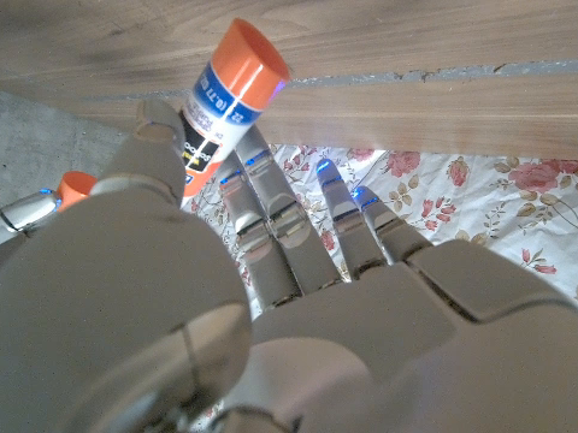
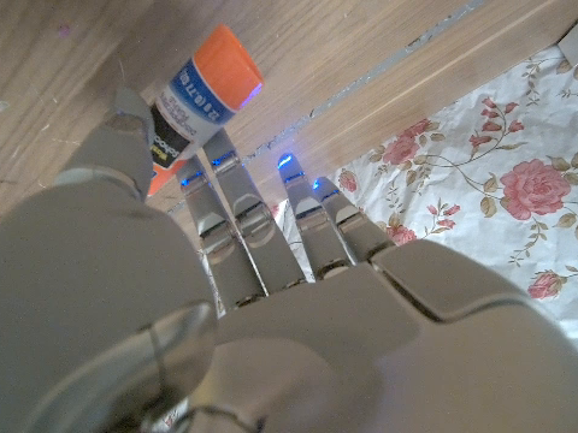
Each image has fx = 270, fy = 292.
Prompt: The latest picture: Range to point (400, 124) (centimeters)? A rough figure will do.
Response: 46 cm

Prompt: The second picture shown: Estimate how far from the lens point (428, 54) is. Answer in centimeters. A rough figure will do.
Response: 29 cm

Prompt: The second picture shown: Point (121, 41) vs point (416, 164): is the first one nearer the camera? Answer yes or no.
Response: yes

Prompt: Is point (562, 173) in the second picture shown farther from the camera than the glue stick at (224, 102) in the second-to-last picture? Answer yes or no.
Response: yes

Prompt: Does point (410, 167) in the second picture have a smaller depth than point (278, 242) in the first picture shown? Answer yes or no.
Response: no

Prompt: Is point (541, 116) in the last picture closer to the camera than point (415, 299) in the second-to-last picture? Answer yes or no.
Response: no

